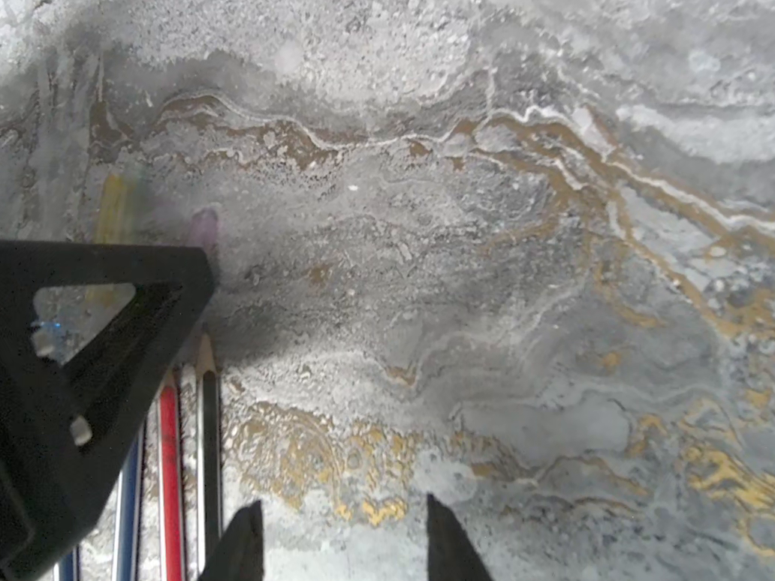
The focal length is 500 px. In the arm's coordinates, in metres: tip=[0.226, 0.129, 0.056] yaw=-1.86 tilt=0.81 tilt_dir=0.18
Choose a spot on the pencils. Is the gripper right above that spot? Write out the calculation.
Pencils: pixel (170, 472)
Spot straight below the gripper: (351, 538)
Gap right in the picture ≈ -0.088 m
Gap up in the picture ≈ -0.002 m
Picture right, in the arm's axes = (cos(yaw), sin(yaw)) = (cos(-1.86), sin(-1.86)) = (-0.285, -0.958)
Picture up, in the arm's axes = (-sin(yaw), cos(yaw)) = (0.958, -0.285)
Move = gap right × picture right + gap up × picture up = -0.088 × (-0.285, -0.958) + (-0.002) × (0.958, -0.285) = (0.023, 0.085) m
Target = tip + move = (0.226, 0.129) + (0.023, 0.085) = (0.249, 0.214) m
Distance to move = √(0.023² + 0.085²) = 0.088 m
Lined up (within 0.02 m)? 0.088 ≥ 0.02, so no
